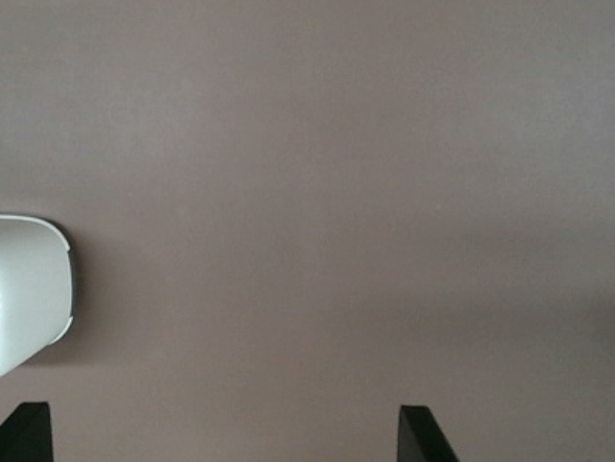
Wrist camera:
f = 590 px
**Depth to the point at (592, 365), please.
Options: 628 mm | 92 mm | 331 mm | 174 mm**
628 mm

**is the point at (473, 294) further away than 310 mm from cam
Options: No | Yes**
Yes

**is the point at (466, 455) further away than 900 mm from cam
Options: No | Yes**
No

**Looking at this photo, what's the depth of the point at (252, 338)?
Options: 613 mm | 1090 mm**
613 mm

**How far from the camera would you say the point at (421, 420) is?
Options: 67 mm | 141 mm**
141 mm

